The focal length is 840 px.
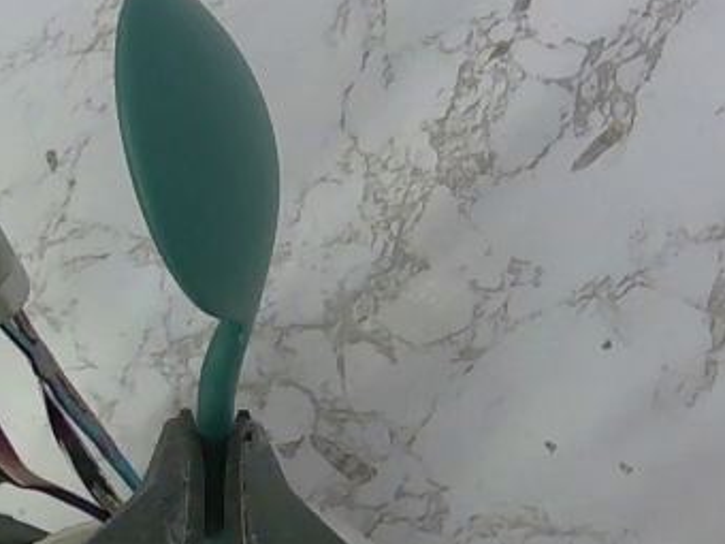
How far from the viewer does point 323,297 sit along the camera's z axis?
0.31m

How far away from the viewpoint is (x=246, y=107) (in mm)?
122

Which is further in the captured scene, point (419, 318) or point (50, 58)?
point (50, 58)

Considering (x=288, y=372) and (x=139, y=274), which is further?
(x=139, y=274)

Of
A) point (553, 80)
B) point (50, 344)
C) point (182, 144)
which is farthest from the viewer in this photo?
point (50, 344)

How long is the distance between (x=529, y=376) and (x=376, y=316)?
0.06 meters

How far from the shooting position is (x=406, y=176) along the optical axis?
30.7cm

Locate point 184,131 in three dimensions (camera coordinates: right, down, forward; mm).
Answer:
(-24, -19, 113)

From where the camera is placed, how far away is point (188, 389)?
0.32 m

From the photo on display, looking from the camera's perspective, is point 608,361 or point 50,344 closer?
point 608,361

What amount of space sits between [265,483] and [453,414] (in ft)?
0.62

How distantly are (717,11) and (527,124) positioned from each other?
0.06 m

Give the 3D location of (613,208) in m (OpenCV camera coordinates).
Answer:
(0.079, -0.020, 0.286)

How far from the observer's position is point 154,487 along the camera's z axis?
106 mm

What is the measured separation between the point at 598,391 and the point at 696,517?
0.153ft

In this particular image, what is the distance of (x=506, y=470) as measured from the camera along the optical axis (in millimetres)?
284

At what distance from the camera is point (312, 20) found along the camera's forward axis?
0.33 m

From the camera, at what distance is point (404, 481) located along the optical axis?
293 millimetres

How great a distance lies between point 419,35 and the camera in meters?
0.31

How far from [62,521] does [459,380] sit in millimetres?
176

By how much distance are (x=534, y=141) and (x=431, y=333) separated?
0.239 ft

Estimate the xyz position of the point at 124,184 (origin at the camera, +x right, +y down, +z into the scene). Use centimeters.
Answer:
(-10.0, -3.7, 34.2)

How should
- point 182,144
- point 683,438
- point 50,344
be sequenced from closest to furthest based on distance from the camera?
1. point 182,144
2. point 683,438
3. point 50,344
